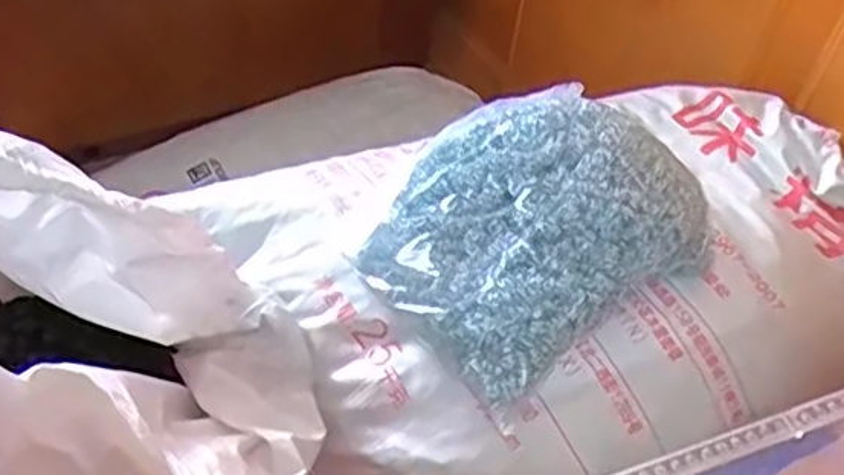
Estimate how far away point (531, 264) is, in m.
0.551
